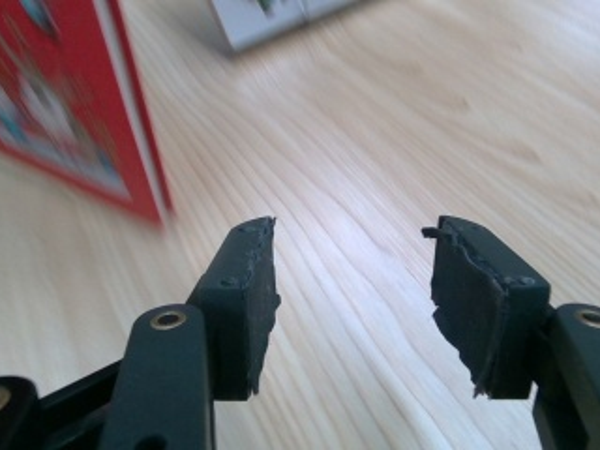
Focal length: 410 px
Input: Which is nearer to us in this shot, pixel (49, 336) or pixel (527, 109)?
A. pixel (527, 109)
B. pixel (49, 336)
Output: B
Input: Work out how far pixel (139, 212) is from pixel (49, 336).
A. 69 mm
B. 145 mm
C. 32 mm
Output: A
Input: Could you estimate how far pixel (29, 349) is from the camera?
A. 120 mm
B. 186 mm
Output: B
Input: Estimate how far from the lens pixel (282, 36) is.
A. 289 mm
B. 144 mm
Output: A
Input: Of the two, pixel (535, 323) and pixel (10, 327), which one is farther back?
A. pixel (10, 327)
B. pixel (535, 323)
Output: A
Input: I'd like to know the distance between pixel (10, 327) and pixel (29, 349).
Output: 17 mm
Input: I'd like the distance from the camera to pixel (139, 212).
A. 143 mm
B. 213 mm
C. 65 mm
D. 96 mm
Output: B
